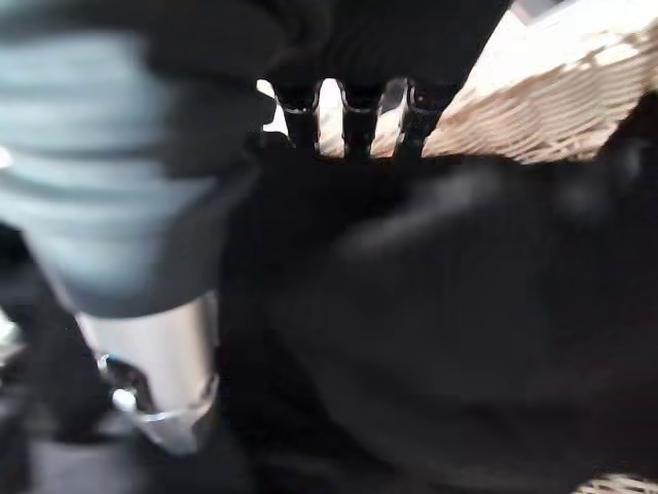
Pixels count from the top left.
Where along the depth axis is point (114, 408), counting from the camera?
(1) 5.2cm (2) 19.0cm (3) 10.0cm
(3) 10.0cm
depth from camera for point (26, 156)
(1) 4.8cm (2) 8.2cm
(1) 4.8cm
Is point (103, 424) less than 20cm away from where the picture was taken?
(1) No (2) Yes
(2) Yes
